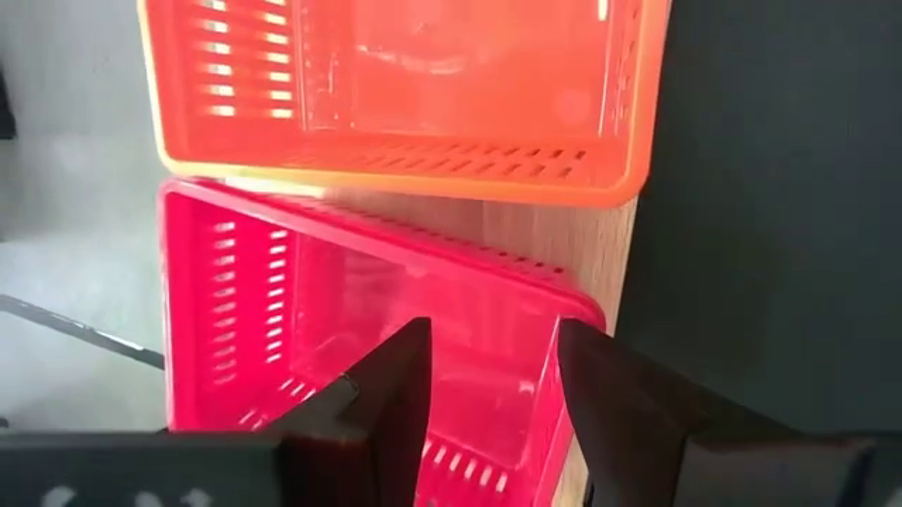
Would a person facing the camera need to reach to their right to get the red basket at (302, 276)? yes
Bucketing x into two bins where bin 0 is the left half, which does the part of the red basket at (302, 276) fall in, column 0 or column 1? column 0
